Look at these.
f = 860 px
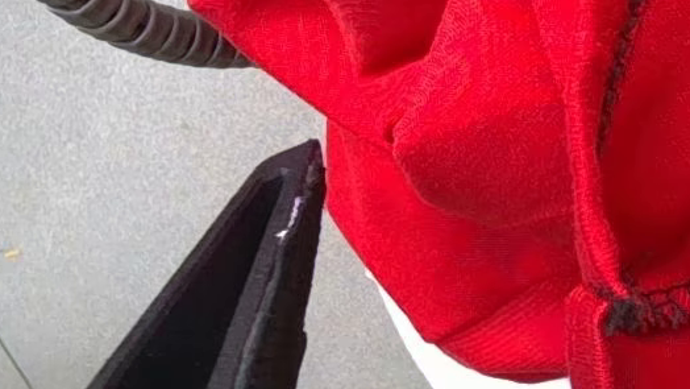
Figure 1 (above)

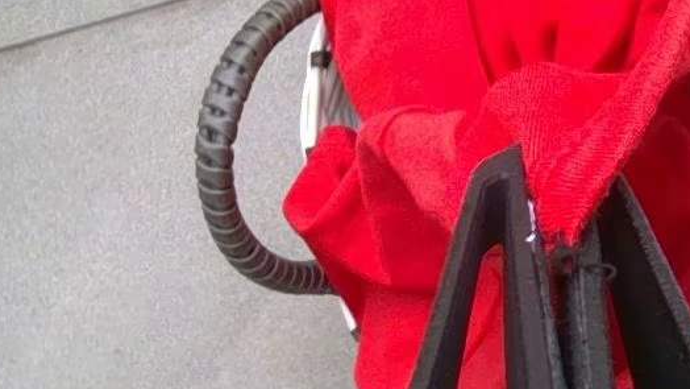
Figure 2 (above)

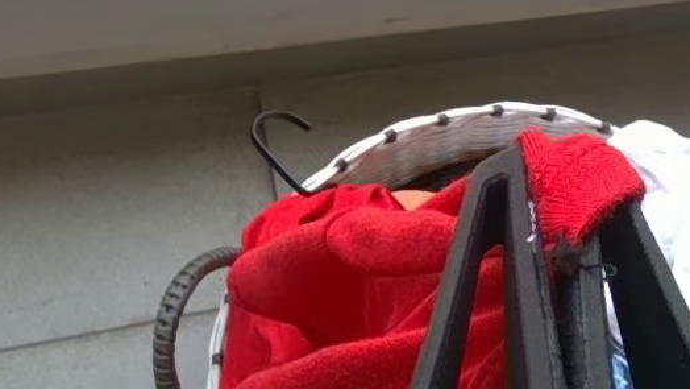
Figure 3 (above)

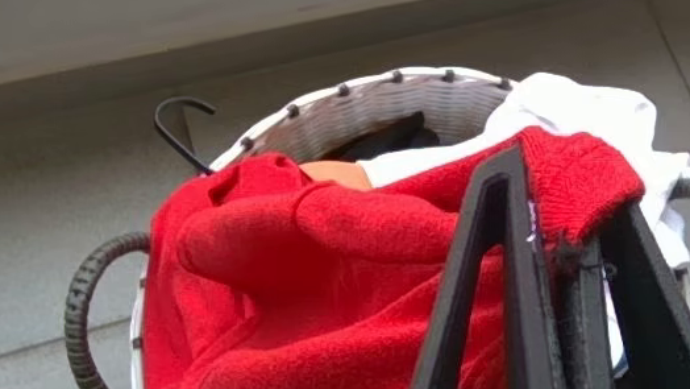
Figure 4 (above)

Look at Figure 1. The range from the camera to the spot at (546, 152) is 13.0cm.
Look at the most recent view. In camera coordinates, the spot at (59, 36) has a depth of 85.5cm.
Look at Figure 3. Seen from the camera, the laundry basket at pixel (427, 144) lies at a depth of 62.2cm.
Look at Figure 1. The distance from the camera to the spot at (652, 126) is 11.5cm.
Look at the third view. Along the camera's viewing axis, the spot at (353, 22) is 89.5cm out.
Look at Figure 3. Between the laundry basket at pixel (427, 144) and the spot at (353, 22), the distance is 31.0cm.
